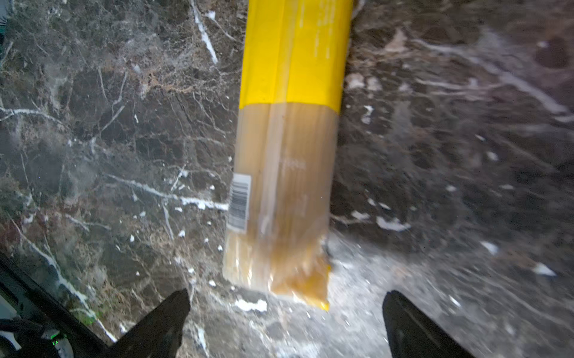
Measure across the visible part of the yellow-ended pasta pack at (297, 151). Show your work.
Physical span ~ 7.3 cm
Edges: (235, 146), (334, 154)
Apparent span = sqrt((334 - 235)**2 + (154 - 146)**2) = 99 px
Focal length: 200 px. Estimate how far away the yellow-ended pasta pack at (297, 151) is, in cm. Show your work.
Depth = focal length * physical span / apparent span = 200 * 7.3 / 99 = 14.7 cm
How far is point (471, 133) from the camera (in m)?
0.130
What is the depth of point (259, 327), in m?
0.179
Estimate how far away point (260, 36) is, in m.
0.146
